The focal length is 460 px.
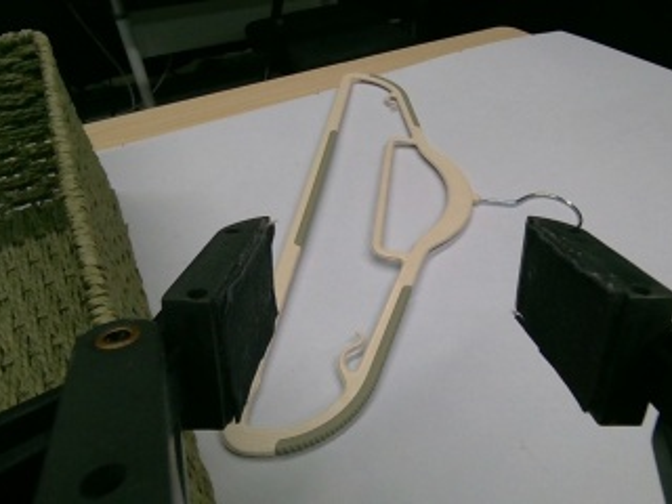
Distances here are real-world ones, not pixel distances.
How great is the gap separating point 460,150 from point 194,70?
1908mm

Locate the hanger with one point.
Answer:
[454,194]

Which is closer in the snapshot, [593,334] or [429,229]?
[593,334]

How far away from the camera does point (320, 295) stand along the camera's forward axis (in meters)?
0.288

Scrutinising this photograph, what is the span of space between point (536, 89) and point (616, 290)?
497 millimetres

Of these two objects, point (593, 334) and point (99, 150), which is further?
point (99, 150)

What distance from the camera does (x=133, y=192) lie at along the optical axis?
0.370 meters

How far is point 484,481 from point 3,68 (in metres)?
0.359

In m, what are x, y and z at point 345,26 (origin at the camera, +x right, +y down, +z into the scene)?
(0.026, -0.591, 1.191)

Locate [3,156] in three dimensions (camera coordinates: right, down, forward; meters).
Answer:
(-0.224, -0.064, 0.323)

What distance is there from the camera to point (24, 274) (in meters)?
0.304

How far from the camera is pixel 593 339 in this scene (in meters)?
0.074

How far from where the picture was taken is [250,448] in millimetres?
219

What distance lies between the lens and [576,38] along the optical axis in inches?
23.88

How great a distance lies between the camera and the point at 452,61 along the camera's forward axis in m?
0.549

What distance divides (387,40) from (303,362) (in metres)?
1.050

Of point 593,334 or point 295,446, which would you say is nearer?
point 593,334

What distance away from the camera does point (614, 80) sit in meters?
0.509
